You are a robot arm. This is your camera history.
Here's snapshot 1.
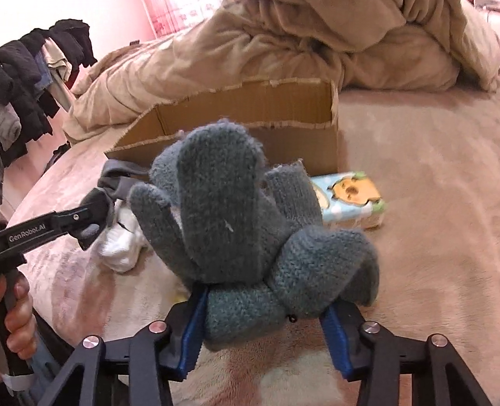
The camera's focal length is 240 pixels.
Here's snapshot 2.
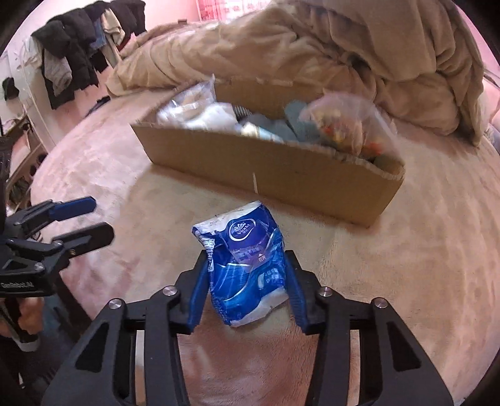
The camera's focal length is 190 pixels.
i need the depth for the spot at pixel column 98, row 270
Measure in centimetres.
The depth is 14.8 centimeters.

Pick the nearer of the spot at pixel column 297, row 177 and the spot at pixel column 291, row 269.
Looks like the spot at pixel column 291, row 269.

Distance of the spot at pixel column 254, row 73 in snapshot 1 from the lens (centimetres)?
The spot at pixel column 254, row 73 in snapshot 1 sits about 39.2 centimeters away.

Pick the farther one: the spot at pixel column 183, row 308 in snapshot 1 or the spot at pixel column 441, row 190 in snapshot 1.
I think the spot at pixel column 441, row 190 in snapshot 1.

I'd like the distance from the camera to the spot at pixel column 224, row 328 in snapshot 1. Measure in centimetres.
That's 9.0 centimeters.

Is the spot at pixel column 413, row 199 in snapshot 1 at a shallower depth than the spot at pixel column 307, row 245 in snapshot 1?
no

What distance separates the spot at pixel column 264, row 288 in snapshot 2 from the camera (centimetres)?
I'd estimate 10.5 centimeters.

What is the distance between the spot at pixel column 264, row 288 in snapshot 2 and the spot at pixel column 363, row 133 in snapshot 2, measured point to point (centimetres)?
About 13.7 centimeters.

